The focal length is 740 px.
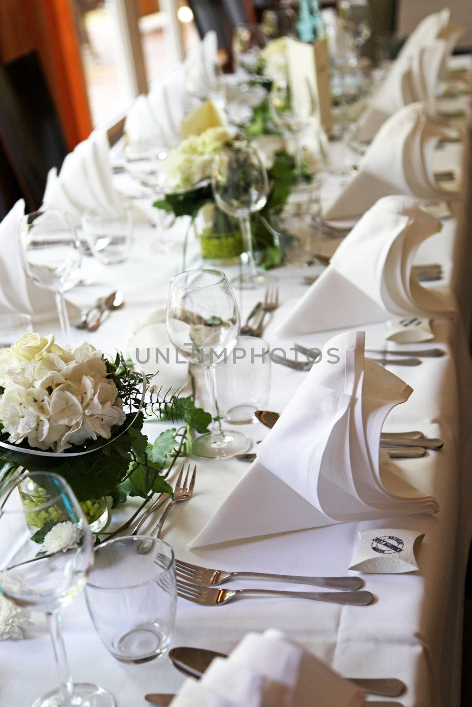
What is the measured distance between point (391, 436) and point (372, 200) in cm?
104

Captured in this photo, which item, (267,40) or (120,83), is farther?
(120,83)

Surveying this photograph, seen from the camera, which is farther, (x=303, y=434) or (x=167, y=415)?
(x=167, y=415)

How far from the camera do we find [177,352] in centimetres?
123

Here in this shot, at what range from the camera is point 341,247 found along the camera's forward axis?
1.48 meters

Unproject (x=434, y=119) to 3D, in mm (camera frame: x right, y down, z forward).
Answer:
(746, -882, 2771)

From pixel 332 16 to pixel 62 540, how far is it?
17.5ft

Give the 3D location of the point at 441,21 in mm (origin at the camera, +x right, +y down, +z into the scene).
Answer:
(929, -1502, 3336)

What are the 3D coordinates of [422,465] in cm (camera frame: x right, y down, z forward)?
(26, 16, 103)

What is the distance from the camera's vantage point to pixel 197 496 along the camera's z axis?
102 cm

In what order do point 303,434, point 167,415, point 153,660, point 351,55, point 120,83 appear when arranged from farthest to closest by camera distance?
point 120,83
point 351,55
point 167,415
point 303,434
point 153,660

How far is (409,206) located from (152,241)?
77cm

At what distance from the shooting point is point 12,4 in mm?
3957

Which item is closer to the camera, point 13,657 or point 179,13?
point 13,657

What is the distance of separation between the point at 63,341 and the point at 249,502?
68 cm

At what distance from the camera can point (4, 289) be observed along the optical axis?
156 cm

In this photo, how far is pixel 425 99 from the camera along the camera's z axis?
284cm

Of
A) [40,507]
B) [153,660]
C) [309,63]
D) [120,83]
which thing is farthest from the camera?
[120,83]

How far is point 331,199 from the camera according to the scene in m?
2.15

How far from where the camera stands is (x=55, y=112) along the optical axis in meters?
2.93

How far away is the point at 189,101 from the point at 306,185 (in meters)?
1.41

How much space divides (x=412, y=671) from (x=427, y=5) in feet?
25.5

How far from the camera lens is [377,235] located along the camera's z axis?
1.42m
